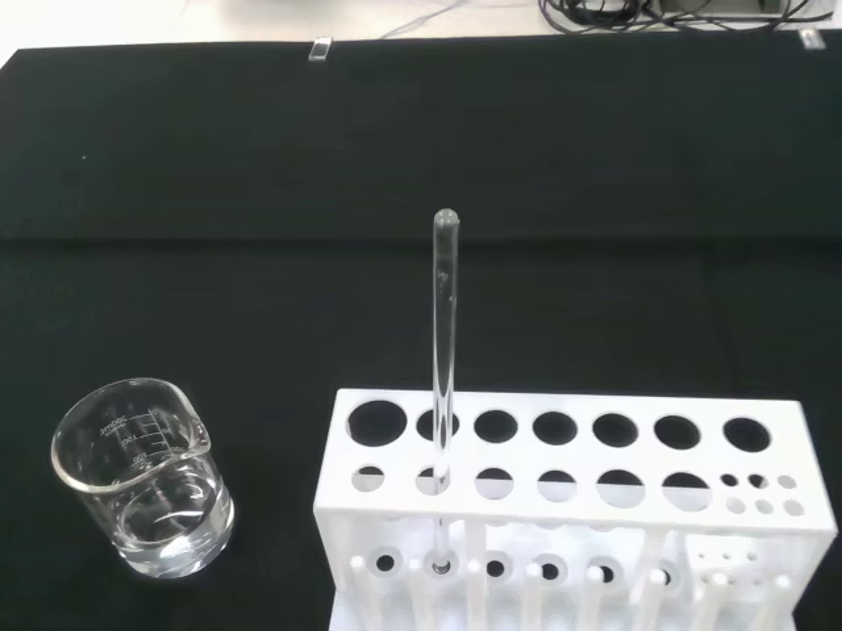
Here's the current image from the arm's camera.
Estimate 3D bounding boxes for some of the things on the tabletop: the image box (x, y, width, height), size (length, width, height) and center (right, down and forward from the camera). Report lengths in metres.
1. glass beaker: [51, 379, 183, 199]; [0.065, 0.065, 0.096]; [-0.142, 0.090, 0.428] m

